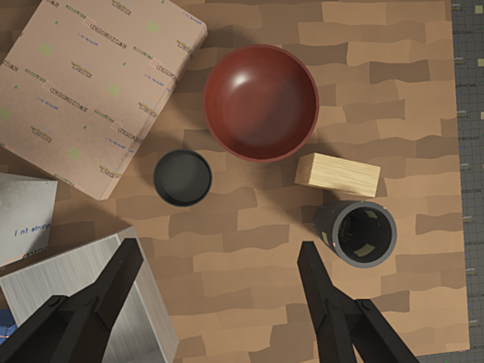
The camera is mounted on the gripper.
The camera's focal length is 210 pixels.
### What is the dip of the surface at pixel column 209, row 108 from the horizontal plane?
68 degrees

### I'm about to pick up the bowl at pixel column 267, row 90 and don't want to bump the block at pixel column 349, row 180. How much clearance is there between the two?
1.1 cm

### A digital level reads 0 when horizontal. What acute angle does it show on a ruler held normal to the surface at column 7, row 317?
0 degrees

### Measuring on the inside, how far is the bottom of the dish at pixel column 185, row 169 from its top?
1.4 cm

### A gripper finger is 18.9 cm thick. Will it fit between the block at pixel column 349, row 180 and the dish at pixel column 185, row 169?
no

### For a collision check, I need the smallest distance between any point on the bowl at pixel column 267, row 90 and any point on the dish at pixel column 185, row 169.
2.2 cm

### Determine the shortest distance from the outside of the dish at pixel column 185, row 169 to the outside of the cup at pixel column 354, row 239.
11.5 cm

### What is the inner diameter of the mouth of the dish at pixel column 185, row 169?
5.6 cm

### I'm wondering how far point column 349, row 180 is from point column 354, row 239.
7.1 cm

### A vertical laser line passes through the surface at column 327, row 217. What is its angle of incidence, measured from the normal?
85 degrees

